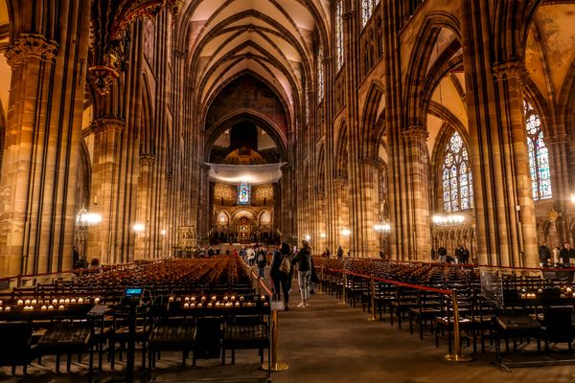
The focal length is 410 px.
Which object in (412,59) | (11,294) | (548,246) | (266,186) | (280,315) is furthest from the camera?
(266,186)

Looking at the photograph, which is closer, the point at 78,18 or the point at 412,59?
the point at 78,18

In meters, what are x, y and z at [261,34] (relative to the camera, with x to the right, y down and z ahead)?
(-2.71, -16.09, 41.75)

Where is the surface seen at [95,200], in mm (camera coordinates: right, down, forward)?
(-7426, 352, 15719)

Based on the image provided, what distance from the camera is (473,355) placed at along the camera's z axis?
17.6ft

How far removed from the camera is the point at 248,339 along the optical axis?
481cm

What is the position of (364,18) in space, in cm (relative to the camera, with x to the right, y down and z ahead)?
(468, -1049, 2466)

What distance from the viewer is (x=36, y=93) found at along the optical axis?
9.87 m

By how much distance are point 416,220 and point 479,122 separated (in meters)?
6.67

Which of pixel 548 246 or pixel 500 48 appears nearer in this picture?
pixel 500 48

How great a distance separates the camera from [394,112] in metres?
19.0

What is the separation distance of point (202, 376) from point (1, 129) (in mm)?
23596

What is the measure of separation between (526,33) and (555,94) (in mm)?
11084

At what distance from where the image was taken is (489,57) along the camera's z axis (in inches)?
480

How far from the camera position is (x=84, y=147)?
3048cm

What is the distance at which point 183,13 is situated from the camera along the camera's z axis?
3130cm

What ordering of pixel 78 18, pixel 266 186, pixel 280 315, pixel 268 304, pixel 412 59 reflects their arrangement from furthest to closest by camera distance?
pixel 266 186 → pixel 412 59 → pixel 78 18 → pixel 280 315 → pixel 268 304

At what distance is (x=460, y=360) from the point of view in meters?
5.07

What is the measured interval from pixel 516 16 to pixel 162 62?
18.2 metres

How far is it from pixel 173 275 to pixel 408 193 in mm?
12548

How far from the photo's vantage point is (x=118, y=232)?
15914mm

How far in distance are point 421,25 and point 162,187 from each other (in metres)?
15.7
